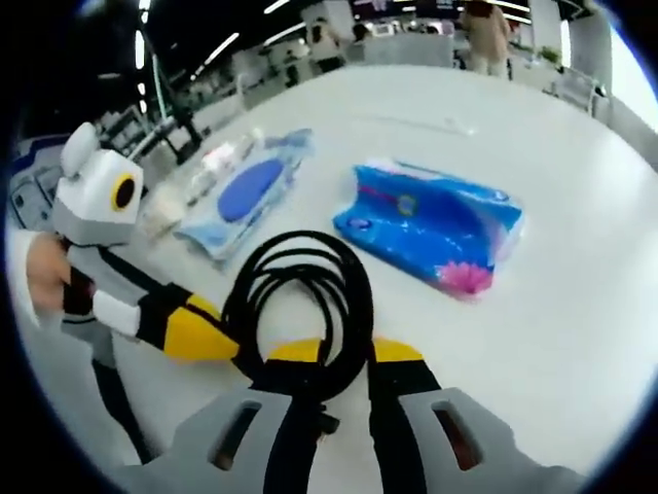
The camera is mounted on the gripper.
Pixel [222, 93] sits 3252 mm from the camera.
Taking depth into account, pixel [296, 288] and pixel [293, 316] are 22 mm apart.
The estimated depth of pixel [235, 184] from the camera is 264 mm.
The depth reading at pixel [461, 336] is 110 mm.
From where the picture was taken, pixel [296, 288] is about 159 mm away.
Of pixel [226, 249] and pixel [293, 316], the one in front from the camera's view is pixel [293, 316].
